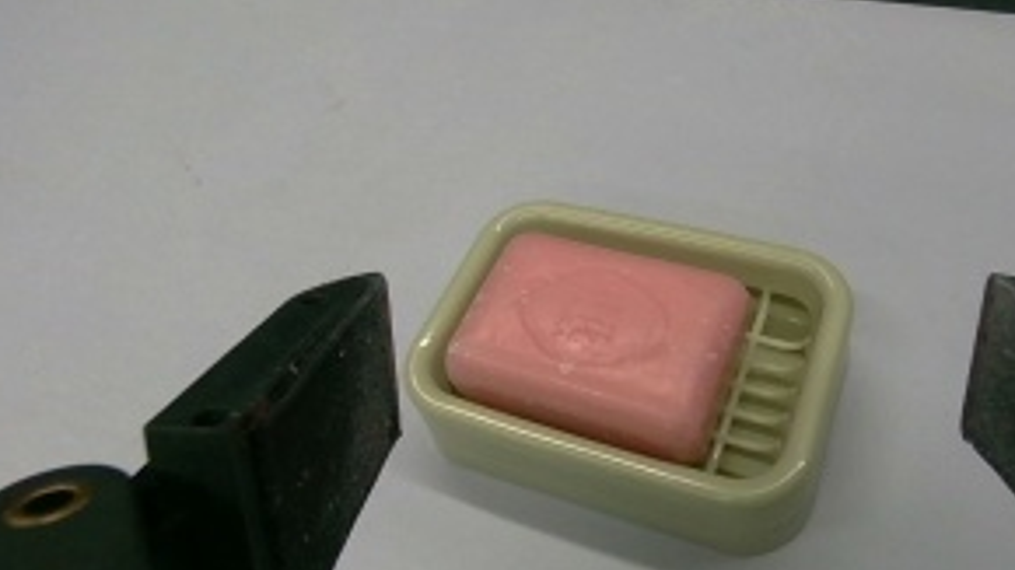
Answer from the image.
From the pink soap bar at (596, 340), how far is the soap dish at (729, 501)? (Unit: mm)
54 millimetres
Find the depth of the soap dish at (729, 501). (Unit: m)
0.19 metres
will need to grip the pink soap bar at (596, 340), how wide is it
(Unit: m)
0.05 metres
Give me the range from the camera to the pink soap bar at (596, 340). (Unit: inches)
8 inches
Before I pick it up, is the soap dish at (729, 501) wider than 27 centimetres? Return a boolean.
False
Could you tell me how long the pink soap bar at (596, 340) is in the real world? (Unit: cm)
8 centimetres
